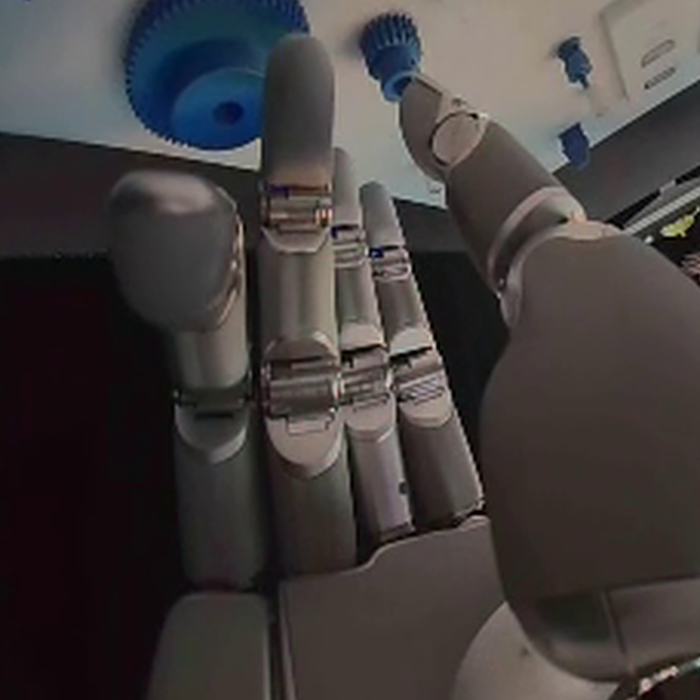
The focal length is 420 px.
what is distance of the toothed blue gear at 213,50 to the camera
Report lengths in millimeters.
Depth: 108 millimeters.
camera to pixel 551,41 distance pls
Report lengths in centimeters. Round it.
Its depth is about 16 centimeters.
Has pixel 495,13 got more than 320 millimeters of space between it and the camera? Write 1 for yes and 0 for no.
0
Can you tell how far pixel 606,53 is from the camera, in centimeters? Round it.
It's roughly 17 centimeters from the lens.
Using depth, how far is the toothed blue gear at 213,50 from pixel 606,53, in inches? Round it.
It's about 8 inches.
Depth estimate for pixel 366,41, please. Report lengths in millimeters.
About 136 millimeters.
